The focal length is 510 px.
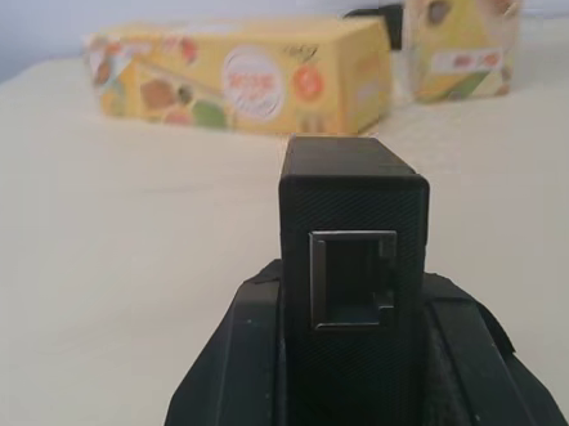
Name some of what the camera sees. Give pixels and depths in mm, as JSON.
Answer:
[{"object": "box", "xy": [353, 314], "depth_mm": 71}]

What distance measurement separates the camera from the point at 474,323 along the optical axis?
0.07m

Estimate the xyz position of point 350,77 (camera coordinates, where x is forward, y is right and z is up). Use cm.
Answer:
(29.0, 3.8, 7.6)

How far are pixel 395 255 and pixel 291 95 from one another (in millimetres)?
232

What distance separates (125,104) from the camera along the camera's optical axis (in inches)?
14.59

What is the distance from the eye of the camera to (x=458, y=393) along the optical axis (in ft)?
0.20

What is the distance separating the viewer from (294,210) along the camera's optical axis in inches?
2.85

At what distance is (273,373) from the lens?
2.51 inches

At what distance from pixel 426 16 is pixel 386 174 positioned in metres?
0.28

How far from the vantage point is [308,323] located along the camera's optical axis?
72mm

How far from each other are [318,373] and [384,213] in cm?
2.5

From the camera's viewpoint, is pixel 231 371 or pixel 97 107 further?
pixel 97 107

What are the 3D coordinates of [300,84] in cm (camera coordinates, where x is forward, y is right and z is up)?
(28.4, 0.9, 7.1)

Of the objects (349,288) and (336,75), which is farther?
(336,75)

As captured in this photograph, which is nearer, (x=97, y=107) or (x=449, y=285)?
(x=449, y=285)

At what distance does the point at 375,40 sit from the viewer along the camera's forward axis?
29.8 cm

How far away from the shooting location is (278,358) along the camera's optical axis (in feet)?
0.22
